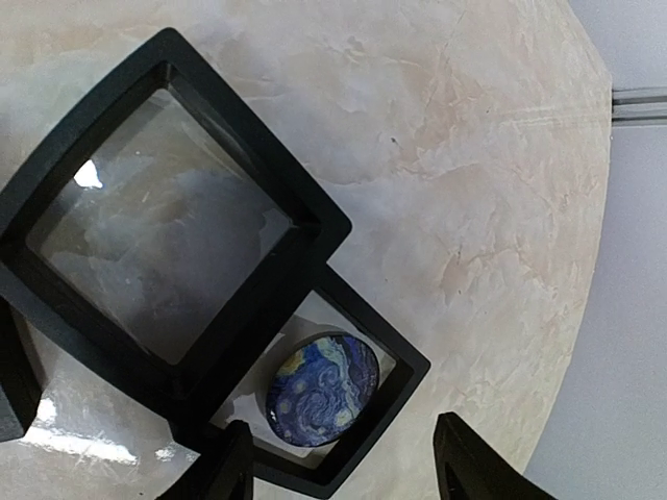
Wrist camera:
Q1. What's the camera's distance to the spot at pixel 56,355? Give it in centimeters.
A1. About 7.4 cm.

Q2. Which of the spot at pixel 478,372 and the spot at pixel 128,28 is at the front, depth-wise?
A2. The spot at pixel 128,28 is nearer.

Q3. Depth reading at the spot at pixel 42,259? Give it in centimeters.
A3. I'd say 7.0 cm.

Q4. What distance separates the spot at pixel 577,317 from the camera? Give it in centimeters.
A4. Its depth is about 22.6 cm.

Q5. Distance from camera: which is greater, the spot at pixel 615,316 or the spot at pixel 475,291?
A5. It's the spot at pixel 615,316.

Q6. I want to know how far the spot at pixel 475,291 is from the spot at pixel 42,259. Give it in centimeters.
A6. Looks like 16.3 cm.

